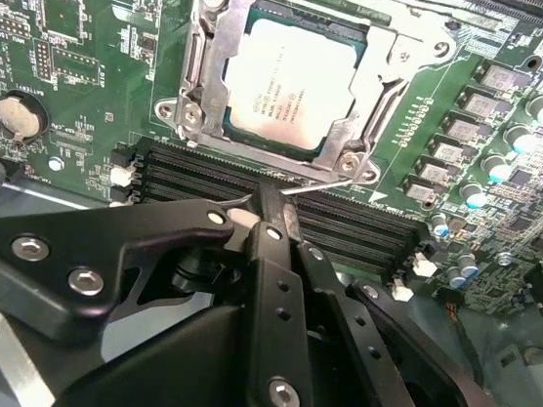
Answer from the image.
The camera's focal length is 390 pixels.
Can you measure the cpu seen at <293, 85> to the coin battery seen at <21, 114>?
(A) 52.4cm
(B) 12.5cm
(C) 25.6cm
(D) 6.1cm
(B) 12.5cm
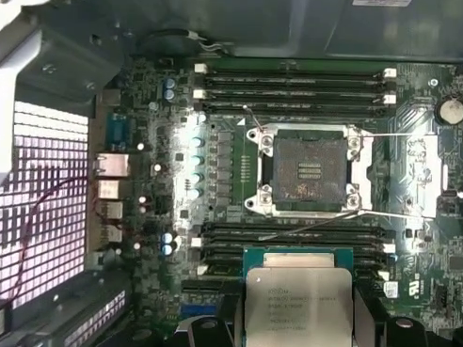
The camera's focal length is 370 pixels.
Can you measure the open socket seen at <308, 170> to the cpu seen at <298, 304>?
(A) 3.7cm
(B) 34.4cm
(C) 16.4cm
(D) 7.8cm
(C) 16.4cm
